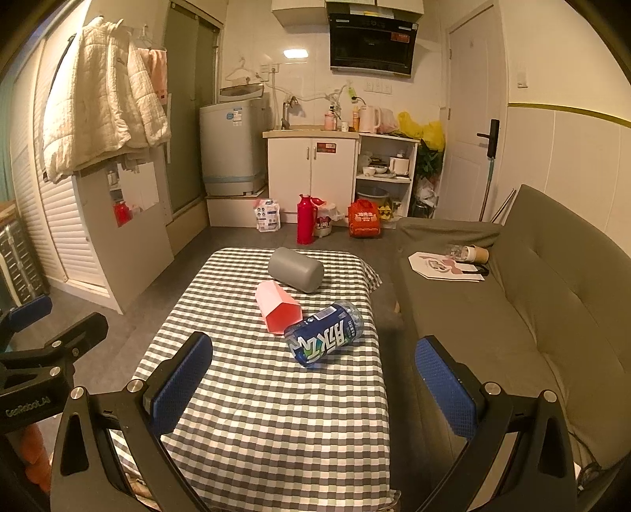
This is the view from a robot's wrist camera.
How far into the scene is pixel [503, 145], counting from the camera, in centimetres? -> 95.8 centimetres
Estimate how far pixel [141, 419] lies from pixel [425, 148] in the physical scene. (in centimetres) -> 220.6 centimetres
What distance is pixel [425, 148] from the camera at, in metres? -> 1.735 metres
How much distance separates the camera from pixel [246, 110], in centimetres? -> 151.3 centimetres
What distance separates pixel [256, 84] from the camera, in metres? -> 1.732 metres
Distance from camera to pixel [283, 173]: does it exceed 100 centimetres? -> yes
